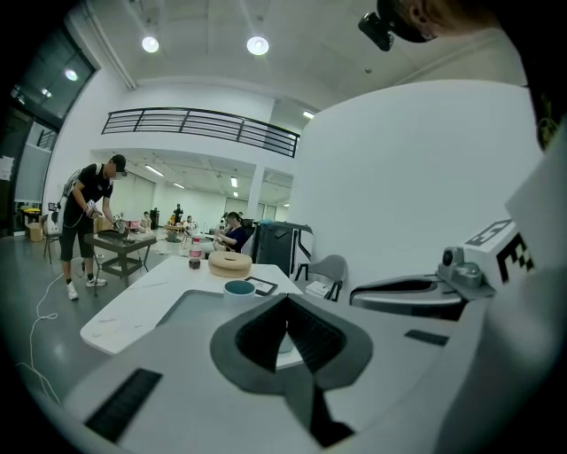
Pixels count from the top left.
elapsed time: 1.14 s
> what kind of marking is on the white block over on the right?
it has a black and white blocky pattern, like a square fiducial marker.
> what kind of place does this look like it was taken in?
it looks like a big indoor workspace with white walls, a high ceiling and a railed upper level.
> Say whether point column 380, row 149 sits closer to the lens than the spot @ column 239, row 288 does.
nope
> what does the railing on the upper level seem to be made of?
dark metal, by the look of it
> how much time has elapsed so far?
1.14 seconds have elapsed.
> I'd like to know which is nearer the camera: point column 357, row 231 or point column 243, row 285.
point column 243, row 285
